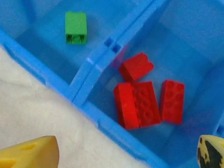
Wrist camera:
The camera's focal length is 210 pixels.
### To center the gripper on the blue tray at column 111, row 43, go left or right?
left

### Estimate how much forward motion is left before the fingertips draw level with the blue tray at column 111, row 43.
0.154 meters

